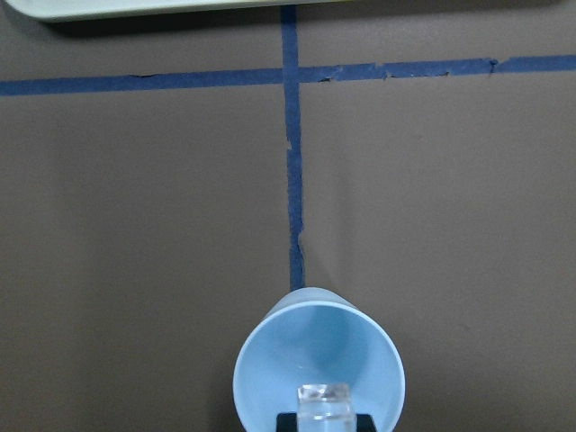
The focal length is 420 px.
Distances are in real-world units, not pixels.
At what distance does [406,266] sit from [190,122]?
0.165 metres

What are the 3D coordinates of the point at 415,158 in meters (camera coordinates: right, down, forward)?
(0.079, -0.035, 0.262)

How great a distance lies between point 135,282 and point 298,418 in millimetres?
158

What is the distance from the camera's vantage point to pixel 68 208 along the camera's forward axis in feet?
0.887

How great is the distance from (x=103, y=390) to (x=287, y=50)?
250mm

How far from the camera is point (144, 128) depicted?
267 millimetres

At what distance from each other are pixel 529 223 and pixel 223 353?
0.211m

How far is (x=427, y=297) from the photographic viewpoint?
0.868 ft

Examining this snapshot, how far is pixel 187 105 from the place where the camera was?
0.266 m

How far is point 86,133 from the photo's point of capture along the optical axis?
0.268 m

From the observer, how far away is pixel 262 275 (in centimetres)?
26.8

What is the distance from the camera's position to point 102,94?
267 millimetres

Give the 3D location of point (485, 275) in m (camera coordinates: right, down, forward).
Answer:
(0.124, 0.039, 0.263)

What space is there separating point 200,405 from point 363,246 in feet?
0.486

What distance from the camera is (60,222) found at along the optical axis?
0.888 feet

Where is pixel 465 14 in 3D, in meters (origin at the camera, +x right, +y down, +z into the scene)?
(0.110, -0.124, 0.258)

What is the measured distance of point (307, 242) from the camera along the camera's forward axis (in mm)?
266

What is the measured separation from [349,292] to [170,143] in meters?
0.149
